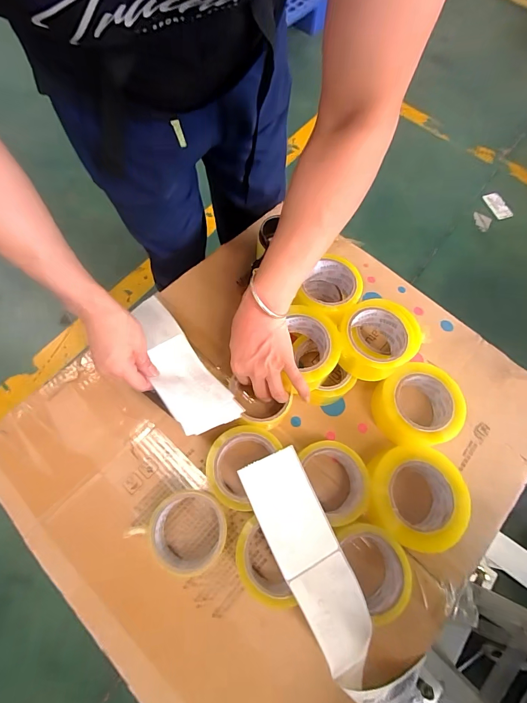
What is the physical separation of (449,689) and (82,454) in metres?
0.801

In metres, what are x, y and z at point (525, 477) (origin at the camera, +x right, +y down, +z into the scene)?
(0.386, 0.185, 0.502)

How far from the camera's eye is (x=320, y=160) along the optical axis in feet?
1.075

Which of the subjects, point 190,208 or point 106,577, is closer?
point 106,577

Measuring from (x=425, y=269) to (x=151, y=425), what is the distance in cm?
117.9

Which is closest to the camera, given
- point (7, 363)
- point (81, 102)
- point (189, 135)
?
point (81, 102)

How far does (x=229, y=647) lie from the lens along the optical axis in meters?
0.411

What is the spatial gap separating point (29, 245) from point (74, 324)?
0.856 m

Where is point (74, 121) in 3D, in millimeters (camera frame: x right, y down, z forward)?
(-245, -298, 443)

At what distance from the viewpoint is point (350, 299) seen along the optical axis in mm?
507

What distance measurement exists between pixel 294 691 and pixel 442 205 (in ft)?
5.386

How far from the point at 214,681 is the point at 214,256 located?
0.611 m

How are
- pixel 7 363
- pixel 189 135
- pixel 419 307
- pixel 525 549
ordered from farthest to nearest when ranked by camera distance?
1. pixel 7 363
2. pixel 525 549
3. pixel 419 307
4. pixel 189 135

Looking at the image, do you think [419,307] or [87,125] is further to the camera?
[419,307]

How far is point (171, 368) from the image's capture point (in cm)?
47.9

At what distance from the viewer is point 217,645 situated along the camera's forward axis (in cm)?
41.1

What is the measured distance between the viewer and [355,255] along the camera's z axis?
2.120 feet

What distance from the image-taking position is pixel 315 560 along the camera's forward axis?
393 mm

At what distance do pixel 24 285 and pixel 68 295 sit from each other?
3.863ft

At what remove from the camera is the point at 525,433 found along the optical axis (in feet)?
1.725

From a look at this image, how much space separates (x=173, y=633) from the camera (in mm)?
411

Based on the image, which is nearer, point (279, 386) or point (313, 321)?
point (279, 386)

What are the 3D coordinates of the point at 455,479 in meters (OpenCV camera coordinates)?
(0.252, 0.168, 0.448)
